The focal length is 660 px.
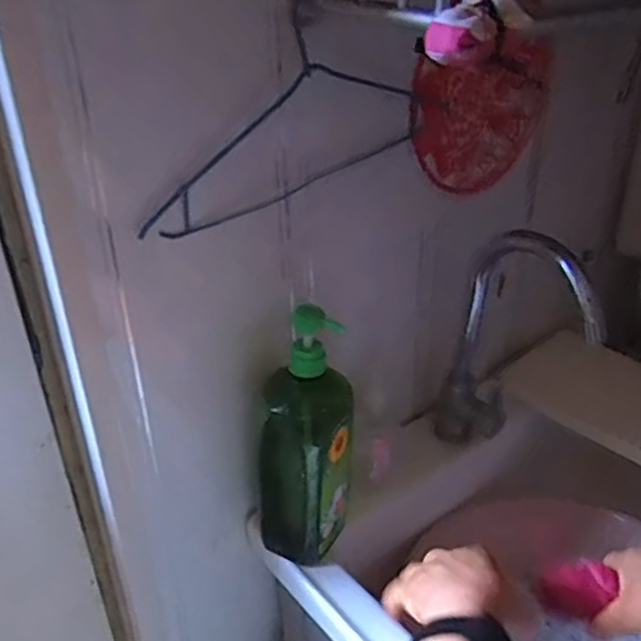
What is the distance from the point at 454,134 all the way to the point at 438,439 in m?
0.389

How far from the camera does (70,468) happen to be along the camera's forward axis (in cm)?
68.6

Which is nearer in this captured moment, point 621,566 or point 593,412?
point 621,566

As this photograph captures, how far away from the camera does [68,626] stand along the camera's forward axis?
3.378 feet

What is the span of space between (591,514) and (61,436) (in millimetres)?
641

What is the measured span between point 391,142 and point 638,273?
1.906ft

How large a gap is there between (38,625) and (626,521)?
2.807 feet

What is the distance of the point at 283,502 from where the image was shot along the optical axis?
66.7cm

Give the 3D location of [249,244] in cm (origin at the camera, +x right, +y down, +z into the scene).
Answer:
(-9.1, -9.7, 84.3)

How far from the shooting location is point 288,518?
67.2cm

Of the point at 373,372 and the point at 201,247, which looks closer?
the point at 373,372

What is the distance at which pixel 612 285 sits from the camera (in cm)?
107.9

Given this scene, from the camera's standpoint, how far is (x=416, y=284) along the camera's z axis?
32.90 inches

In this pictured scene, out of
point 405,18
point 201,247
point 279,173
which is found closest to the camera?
point 405,18

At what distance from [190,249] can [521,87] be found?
44.4 centimetres

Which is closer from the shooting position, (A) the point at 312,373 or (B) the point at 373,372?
(A) the point at 312,373

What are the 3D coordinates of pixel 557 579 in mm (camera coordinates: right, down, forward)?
(210, 229, 586)

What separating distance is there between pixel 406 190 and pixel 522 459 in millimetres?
386

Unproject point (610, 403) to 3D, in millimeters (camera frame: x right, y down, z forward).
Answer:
(400, 115, 914)

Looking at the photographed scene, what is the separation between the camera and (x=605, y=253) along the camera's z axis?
3.395 feet

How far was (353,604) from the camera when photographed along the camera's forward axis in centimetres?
66.6

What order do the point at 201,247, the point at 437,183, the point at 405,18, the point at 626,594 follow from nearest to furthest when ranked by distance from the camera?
the point at 405,18 < the point at 626,594 < the point at 437,183 < the point at 201,247

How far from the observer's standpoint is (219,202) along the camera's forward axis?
1.899 ft
